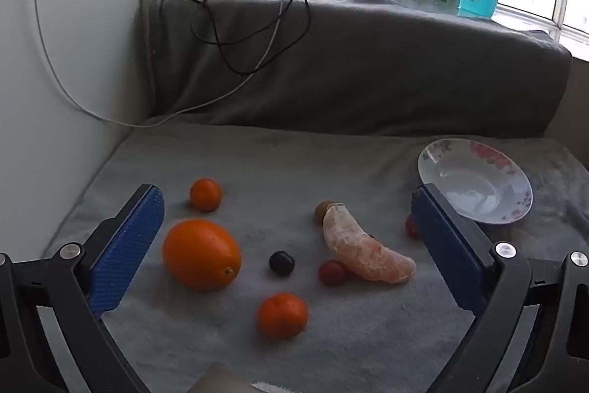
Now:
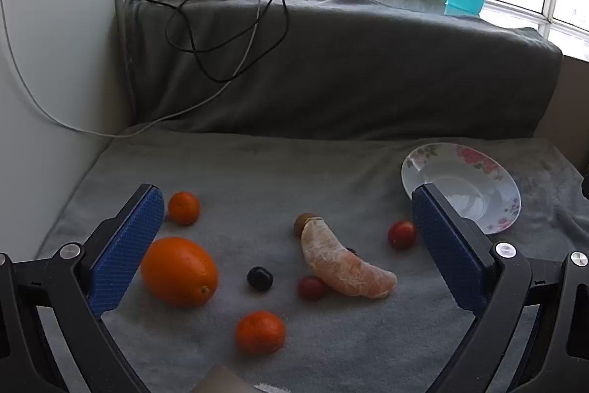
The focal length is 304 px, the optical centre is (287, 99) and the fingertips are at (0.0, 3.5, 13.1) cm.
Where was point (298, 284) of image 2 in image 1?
[320, 268]
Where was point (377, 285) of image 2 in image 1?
[397, 270]
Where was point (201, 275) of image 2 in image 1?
[226, 255]
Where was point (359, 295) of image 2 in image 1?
[379, 279]
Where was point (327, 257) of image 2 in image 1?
[349, 240]
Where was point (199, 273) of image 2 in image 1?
[224, 254]
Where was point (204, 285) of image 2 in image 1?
[228, 266]
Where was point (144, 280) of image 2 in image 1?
[165, 264]
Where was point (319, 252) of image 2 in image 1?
[341, 236]
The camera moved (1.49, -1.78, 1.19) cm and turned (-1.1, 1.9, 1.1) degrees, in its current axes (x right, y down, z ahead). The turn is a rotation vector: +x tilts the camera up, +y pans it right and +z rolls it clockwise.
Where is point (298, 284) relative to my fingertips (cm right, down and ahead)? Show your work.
Match in image 1: (320, 268)
Lens distortion: too large to triangulate
Estimated depth ≈ 23.9 cm
Right of the camera ≈ 1.0 cm
Down from the camera ≈ 16.8 cm
From the fingertips = (right, down, depth) - fingertips = (1.0, 16.8, 23.9) - (0.0, 3.5, 13.1) = (1.0, 13.3, 10.8) cm
Would the fingertips close on that exact spot? no
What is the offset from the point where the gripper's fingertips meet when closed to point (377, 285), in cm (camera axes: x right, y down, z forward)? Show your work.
Match in image 1: (397, 270)
Lens distortion: too large to triangulate
Estimated depth ≈ 23.1 cm
Right of the camera ≈ 8.2 cm
Down from the camera ≈ 16.9 cm
From the fingertips = (right, down, depth) - fingertips = (8.2, 16.9, 23.1) - (0.0, 3.5, 13.1) = (8.2, 13.4, 10.0) cm
Would the fingertips close on that exact spot? no
